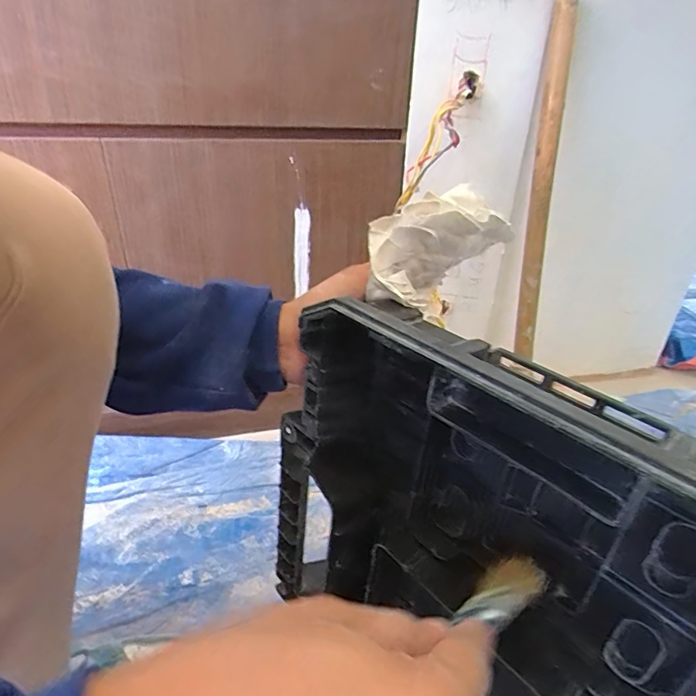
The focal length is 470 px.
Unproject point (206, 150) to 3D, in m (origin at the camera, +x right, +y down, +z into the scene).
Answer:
(-0.181, -0.253, 0.597)

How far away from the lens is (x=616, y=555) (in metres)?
0.24

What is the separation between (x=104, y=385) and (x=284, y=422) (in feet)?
0.44

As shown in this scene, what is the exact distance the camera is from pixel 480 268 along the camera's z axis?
2.534 feet

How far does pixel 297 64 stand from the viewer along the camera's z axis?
1.810 ft

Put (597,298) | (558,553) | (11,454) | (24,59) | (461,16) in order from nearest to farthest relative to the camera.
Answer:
(11,454), (558,553), (24,59), (461,16), (597,298)

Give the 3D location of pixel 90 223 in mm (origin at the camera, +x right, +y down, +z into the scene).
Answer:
(-133, -64, 240)

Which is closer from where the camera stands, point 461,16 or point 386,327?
point 386,327

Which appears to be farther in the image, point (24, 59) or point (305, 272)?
point (305, 272)

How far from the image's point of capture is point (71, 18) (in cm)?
50.6

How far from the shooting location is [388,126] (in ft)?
2.17

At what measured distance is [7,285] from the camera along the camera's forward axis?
0.19m

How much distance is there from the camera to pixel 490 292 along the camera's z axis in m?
0.90

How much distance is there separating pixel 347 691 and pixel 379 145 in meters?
0.66

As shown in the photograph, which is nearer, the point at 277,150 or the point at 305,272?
the point at 277,150

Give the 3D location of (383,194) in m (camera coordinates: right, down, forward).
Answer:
(0.052, -0.229, 0.693)

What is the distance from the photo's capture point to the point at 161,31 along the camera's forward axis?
52.8cm

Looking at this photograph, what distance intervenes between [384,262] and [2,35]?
525 millimetres

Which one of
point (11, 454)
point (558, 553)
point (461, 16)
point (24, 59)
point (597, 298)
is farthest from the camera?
point (597, 298)

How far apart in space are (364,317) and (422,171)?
0.42m

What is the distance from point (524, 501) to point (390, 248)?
0.17m

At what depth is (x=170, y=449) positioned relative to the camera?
28.61 inches

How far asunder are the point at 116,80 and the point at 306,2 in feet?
0.77
